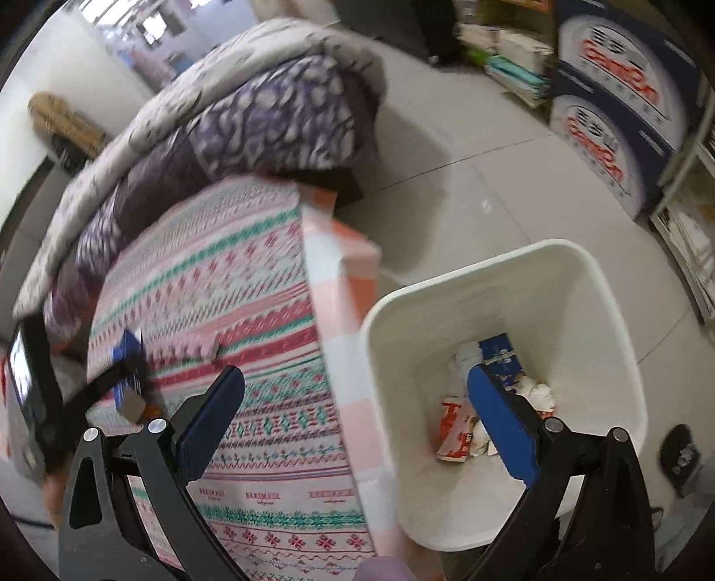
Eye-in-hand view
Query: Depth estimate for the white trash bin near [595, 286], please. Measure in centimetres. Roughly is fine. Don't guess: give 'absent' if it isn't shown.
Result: 17 centimetres
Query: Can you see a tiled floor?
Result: yes
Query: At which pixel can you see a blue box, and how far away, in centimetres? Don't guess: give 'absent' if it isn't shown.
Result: [498, 349], 38 centimetres
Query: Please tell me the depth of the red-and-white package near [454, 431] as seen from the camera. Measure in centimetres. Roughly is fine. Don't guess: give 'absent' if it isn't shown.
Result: 34 centimetres
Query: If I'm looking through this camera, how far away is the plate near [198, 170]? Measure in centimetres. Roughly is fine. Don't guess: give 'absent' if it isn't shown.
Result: absent
